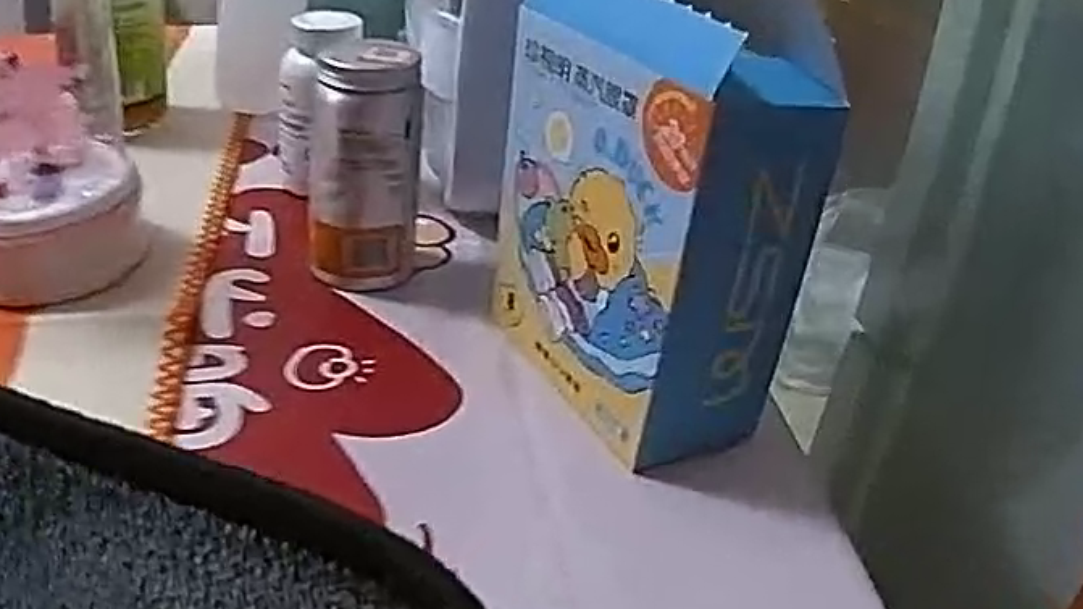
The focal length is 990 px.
Based on this photo, what's the distance between the blue box at (678,92) and the snow globe at (42,194)?
0.303 meters.
I need the width of the can at (365,121).
0.051 meters.
Please estimate the real-world length of the can at (365,121), taking its longest visible dimension.
0.118 meters.
How far does the can at (365,121) lie from the point of view of this shot?
0.427 meters.
Estimate the distance between the camera and the blue box at (678,92).
0.307 meters.
